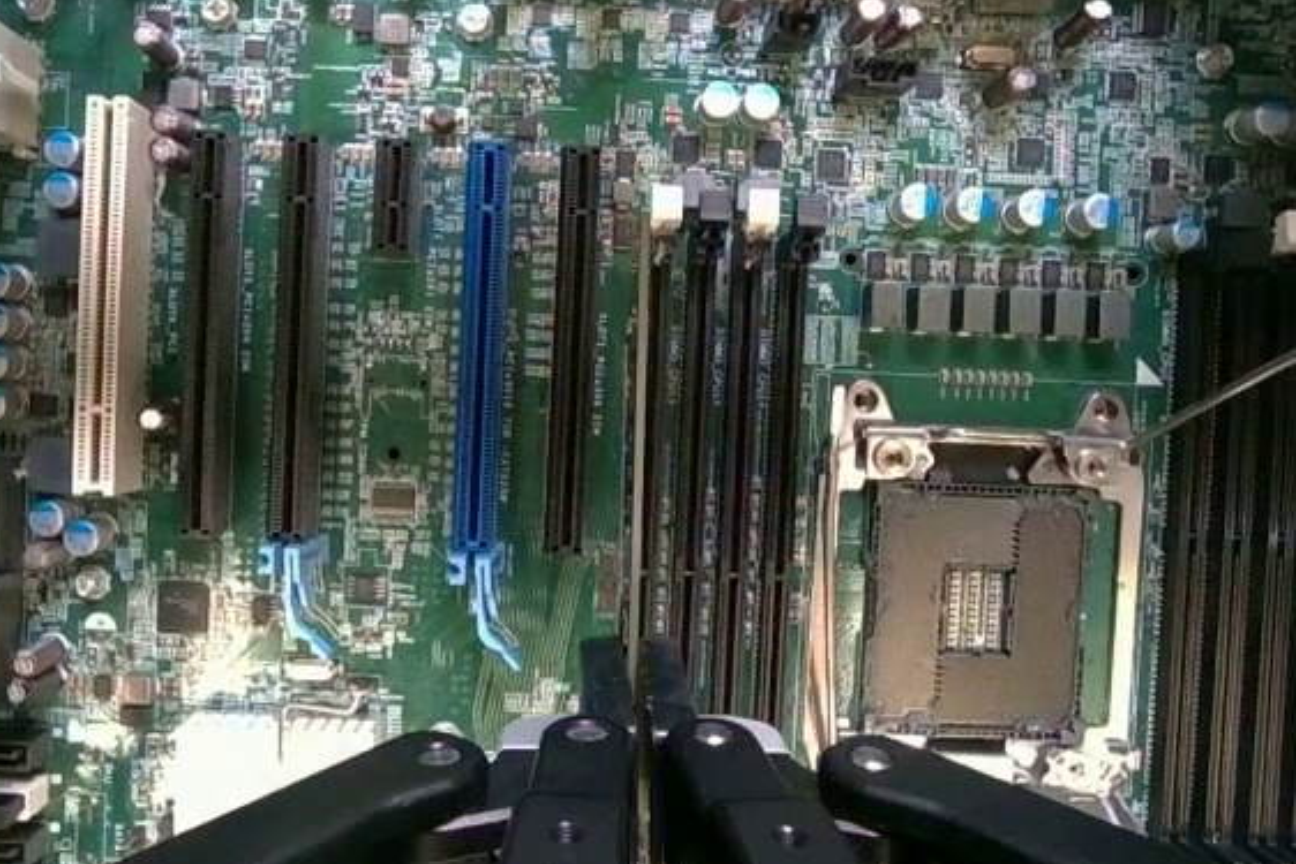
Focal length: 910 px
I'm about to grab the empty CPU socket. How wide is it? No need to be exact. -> Around 5 cm
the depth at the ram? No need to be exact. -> Around 20 cm
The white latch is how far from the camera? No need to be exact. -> Around 19 cm
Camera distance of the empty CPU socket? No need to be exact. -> Around 21 cm
